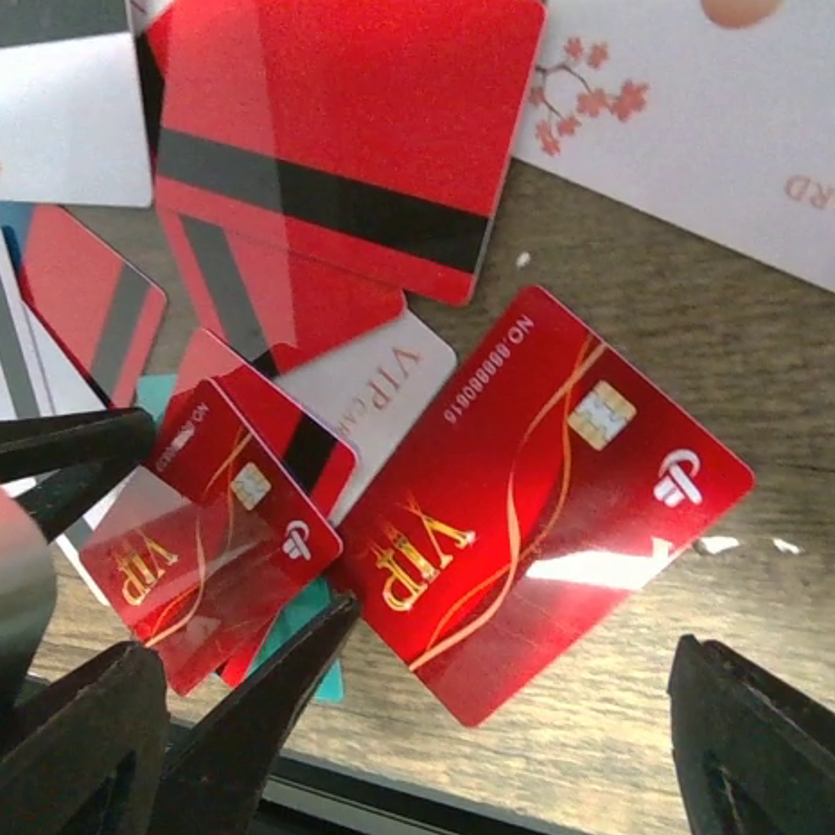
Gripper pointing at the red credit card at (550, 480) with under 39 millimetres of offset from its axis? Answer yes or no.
Yes.
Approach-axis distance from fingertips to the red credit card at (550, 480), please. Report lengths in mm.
48
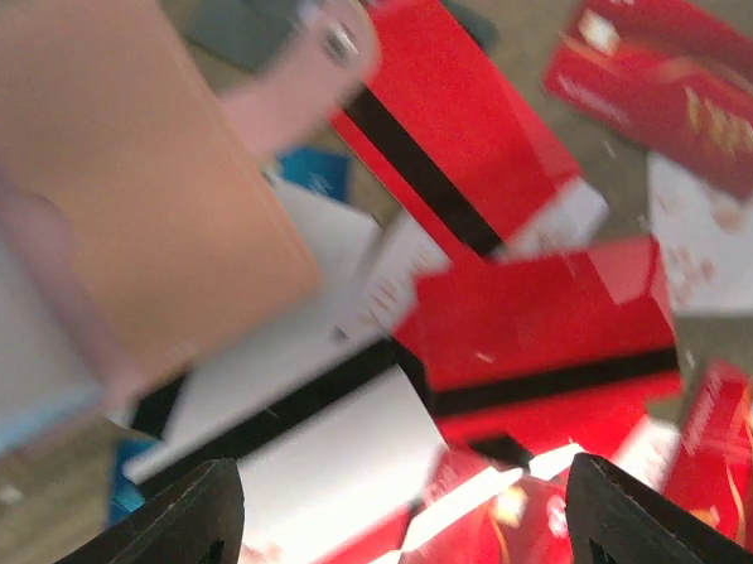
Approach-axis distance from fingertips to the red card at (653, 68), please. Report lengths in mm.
115
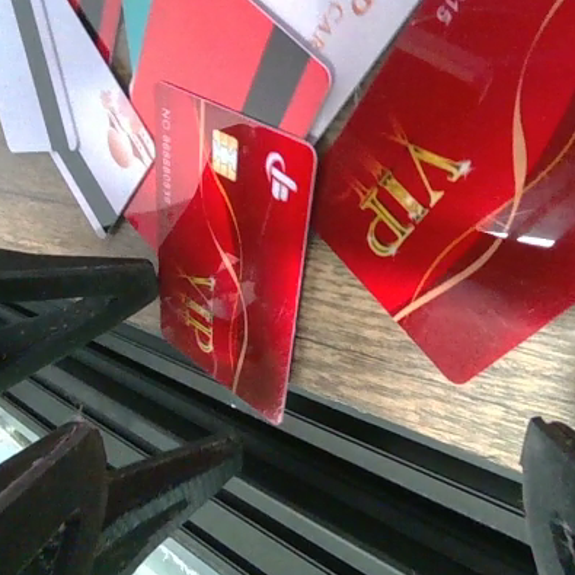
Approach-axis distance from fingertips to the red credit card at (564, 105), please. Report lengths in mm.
17
